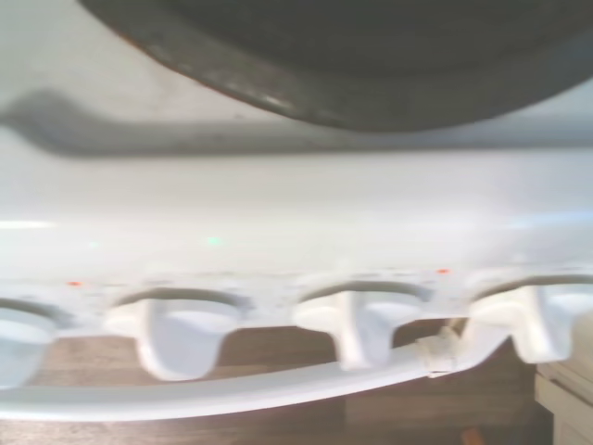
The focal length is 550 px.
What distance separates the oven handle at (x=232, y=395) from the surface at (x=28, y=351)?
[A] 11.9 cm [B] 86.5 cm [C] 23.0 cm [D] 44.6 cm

[A] 11.9 cm

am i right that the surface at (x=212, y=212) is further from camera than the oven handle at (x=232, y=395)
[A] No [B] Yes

[A] No

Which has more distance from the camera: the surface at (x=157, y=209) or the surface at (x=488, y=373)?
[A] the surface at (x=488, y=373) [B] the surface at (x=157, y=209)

[A] the surface at (x=488, y=373)

